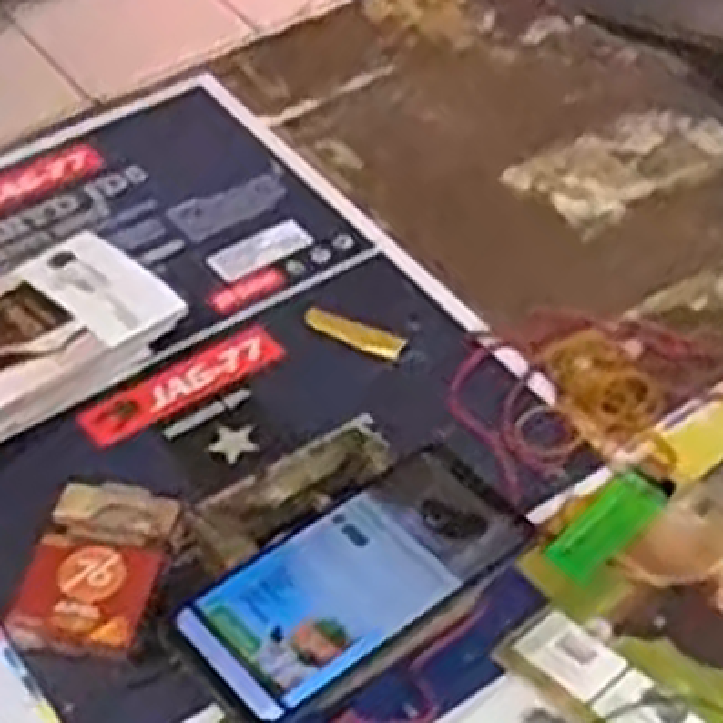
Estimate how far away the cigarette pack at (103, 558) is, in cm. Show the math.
Edge pixels: (124, 483), (62, 654)
Physical size: about 8.6 cm
Apparent size = sqrt((124 - 62)^2 + (654 - 483)^2) = 182 px
Focal length: about 1420 px
Distance = focal length * physical size / apparent size = 1420 * 8.6 / 182 = 67.1 cm
